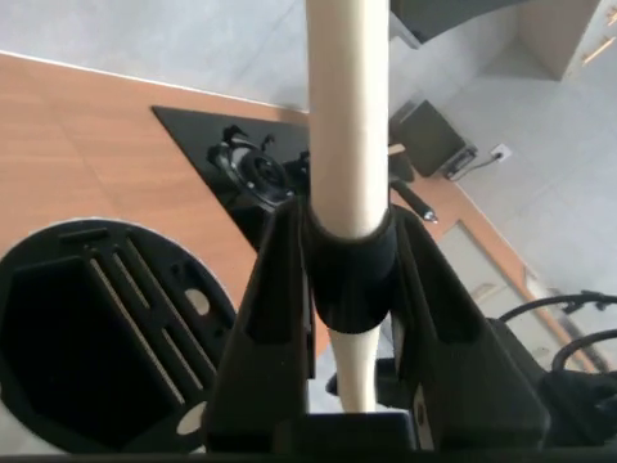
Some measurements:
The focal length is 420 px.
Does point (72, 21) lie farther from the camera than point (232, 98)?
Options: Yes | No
No
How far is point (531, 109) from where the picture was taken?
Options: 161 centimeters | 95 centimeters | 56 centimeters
161 centimeters
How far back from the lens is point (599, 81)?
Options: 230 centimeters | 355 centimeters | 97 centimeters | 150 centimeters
150 centimeters
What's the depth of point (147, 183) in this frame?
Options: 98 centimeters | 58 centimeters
58 centimeters
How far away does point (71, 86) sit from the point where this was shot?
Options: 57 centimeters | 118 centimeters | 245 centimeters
57 centimeters
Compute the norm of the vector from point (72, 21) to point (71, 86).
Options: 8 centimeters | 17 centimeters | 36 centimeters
8 centimeters
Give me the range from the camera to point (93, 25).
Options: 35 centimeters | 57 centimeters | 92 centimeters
57 centimeters
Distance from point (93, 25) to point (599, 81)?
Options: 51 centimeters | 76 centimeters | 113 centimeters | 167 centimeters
167 centimeters
